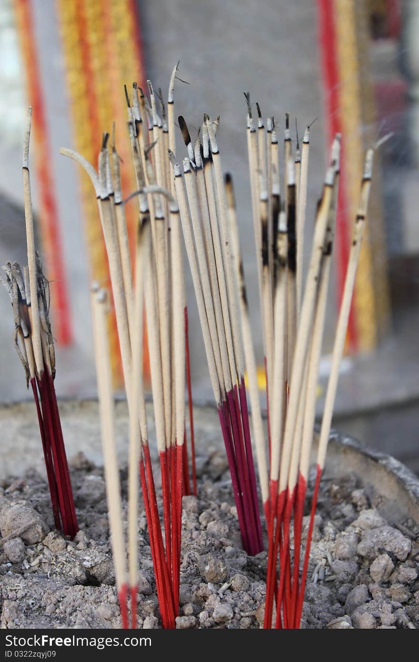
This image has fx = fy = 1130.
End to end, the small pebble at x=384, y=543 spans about 26 mm.
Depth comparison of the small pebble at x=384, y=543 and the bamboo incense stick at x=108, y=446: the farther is the small pebble.
